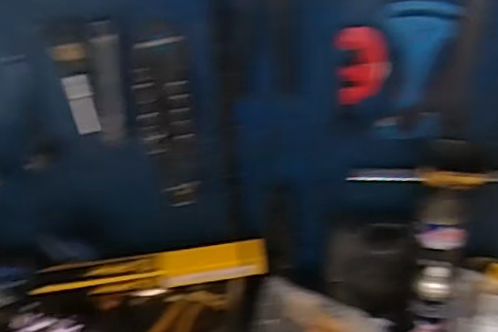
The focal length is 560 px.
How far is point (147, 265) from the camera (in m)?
0.851
